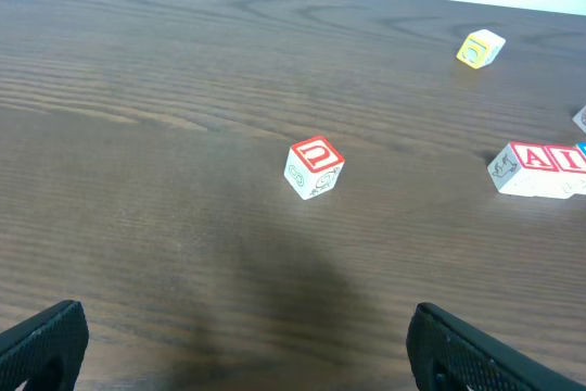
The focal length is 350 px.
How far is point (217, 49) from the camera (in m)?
0.388
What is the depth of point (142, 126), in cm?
30.3
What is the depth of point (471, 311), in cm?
22.2
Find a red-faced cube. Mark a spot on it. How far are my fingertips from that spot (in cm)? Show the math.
Where the fingertips would meet: pixel (240, 320), depth: about 9.5 cm
Red-faced cube: pixel (569, 156), depth: about 27.7 cm
Ahead = object depth - fingertip depth = 27.7 - 9.5 = 18.2 cm
Right of the fingertips: about 25.9 cm
Down from the fingertips: about -6.5 cm
Total distance = sqrt(ahead^2 + right^2 + down^2) = sqrt(18.2^2 + 25.9^2 + (-6.5)^2) = 32.3 cm
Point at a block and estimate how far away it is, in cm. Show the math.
Position in the image: (315, 162)
Opposite edges: (296, 144), (330, 188)
Apparent size = sqrt((330 - 296)^2 + (188 - 144)^2) = 56 px
Real size: about 4.4 cm
Distance from the camera = focal length * real size / apparent size = 350 * 4.4 / 56 = 27.5 cm
